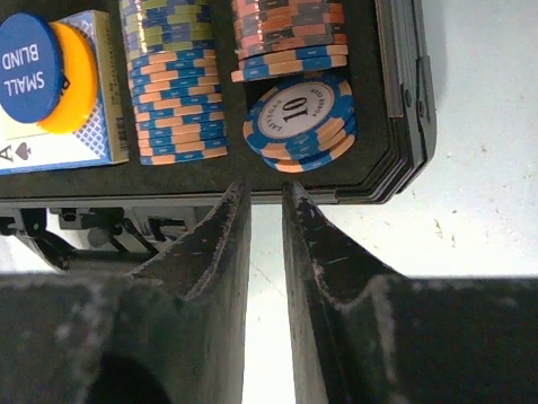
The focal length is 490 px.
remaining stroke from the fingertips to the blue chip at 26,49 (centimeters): 8
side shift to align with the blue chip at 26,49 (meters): 0.11 left
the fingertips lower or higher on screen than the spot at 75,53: lower
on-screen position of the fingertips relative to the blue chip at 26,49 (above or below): below
